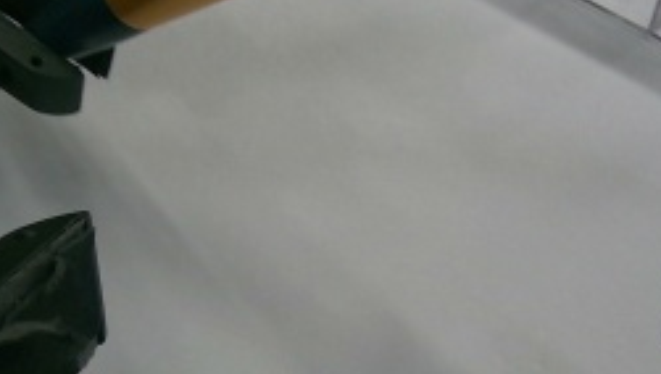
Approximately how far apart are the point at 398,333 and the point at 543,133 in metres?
0.09

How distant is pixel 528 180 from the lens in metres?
0.21

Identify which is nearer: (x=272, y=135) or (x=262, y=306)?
(x=262, y=306)

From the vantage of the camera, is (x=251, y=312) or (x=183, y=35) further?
(x=183, y=35)

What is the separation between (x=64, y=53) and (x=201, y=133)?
9.8cm

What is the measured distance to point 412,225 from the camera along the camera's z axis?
208mm

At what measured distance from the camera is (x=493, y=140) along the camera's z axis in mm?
219

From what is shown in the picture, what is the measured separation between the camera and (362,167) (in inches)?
8.88

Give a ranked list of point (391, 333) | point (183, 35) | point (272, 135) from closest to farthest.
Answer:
point (391, 333)
point (272, 135)
point (183, 35)

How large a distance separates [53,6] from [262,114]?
11.0cm

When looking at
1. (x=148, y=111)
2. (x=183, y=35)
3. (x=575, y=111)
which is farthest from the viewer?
(x=183, y=35)

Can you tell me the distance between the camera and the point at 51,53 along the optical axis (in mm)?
154

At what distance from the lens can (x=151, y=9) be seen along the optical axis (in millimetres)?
124

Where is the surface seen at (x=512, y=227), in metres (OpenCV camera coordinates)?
(0.063, 0.014, 0.199)

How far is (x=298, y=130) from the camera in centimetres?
24.3

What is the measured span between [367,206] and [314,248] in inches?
1.00

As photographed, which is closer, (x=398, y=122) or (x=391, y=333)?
(x=391, y=333)

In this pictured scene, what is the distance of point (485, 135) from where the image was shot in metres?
0.22

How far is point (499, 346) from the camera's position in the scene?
0.18m

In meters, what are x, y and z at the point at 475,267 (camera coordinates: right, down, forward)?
(0.049, 0.027, 0.194)

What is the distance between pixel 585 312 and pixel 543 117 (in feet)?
0.26

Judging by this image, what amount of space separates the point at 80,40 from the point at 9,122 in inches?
6.64

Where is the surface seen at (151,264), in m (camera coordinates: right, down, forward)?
(-0.070, 0.031, 0.223)
